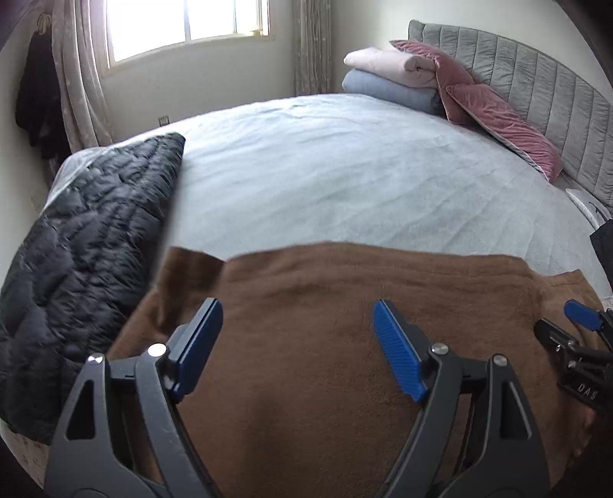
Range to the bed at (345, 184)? Approx. 35.5cm.
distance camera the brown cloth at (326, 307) Approx. 19.0cm.
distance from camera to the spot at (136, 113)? Approx. 123.1cm.
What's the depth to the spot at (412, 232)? Approx. 27.0cm.
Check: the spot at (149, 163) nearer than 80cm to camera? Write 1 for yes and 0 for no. 1
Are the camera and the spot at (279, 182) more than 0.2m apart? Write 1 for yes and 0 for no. 1
